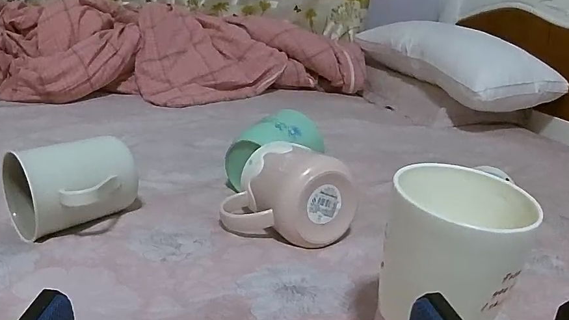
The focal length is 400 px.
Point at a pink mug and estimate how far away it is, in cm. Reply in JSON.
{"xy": [300, 191], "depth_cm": 31.5}
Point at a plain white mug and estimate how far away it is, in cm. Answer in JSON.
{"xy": [62, 185], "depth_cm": 29.4}
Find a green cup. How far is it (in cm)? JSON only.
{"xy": [285, 127], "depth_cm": 42.7}
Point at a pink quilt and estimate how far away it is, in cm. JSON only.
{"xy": [72, 47], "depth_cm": 89.2}
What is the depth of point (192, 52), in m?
1.026
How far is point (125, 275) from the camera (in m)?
0.266
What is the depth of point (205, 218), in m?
0.369
